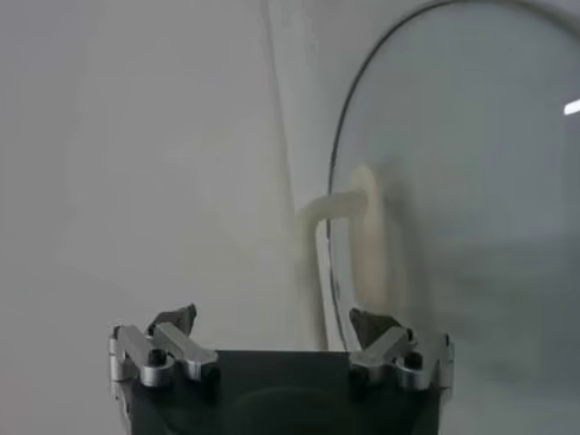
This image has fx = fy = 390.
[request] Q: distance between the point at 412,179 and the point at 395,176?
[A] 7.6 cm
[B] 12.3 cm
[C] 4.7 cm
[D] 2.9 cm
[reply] [D]
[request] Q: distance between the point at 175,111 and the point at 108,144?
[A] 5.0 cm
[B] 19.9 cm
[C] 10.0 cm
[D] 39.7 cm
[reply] [C]
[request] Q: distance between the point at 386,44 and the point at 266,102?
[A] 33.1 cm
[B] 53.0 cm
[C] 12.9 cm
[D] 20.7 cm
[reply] [A]
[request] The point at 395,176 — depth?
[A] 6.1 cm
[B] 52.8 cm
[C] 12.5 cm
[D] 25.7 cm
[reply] [D]
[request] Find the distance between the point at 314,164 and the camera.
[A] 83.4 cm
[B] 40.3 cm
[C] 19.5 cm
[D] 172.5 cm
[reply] [B]
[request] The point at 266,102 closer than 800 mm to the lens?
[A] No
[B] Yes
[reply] [B]
